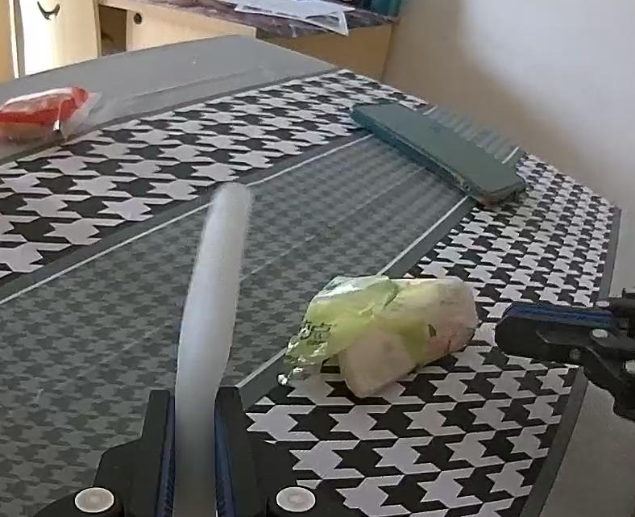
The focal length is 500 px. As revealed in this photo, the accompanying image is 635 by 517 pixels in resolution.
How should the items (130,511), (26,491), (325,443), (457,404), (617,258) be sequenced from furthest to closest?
(617,258)
(457,404)
(325,443)
(26,491)
(130,511)

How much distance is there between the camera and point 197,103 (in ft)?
1.34

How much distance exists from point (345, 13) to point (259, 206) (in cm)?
81.8

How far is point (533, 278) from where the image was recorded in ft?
1.01

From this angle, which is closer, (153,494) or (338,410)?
(153,494)

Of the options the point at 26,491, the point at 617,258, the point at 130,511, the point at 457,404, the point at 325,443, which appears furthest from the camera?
the point at 617,258

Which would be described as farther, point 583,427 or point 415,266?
point 415,266

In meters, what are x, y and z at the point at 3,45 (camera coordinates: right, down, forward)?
(-1.053, -0.779, 1.375)

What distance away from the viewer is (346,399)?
200 mm

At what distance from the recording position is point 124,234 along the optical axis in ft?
0.82

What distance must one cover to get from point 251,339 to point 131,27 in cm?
91.1

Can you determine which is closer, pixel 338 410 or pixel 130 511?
pixel 130 511

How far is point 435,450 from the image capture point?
19.0 cm

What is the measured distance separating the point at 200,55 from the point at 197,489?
20.77 inches

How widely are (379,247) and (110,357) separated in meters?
0.17

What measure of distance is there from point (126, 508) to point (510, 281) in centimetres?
27.6

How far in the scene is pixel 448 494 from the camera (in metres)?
0.17

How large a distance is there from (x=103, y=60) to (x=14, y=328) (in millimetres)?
392

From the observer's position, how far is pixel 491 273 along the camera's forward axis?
0.30m

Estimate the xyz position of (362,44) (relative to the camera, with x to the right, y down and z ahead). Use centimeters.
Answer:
(11.7, -46.0, 101.6)

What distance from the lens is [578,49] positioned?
3.107 feet

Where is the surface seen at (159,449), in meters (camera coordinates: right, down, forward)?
(-0.029, 0.037, 0.088)

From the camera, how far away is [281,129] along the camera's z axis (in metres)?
0.40
